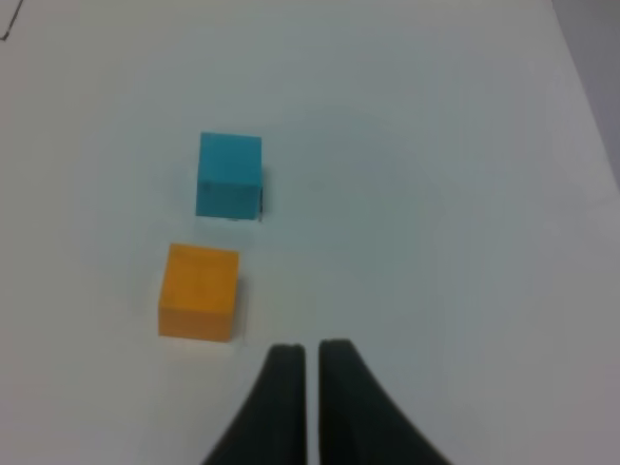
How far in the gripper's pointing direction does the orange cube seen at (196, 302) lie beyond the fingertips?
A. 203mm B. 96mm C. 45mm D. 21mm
A
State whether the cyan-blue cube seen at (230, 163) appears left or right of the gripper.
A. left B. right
A
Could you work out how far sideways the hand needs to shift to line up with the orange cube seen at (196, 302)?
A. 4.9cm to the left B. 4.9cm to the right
A
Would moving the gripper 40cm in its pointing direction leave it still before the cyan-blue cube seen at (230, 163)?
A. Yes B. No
B
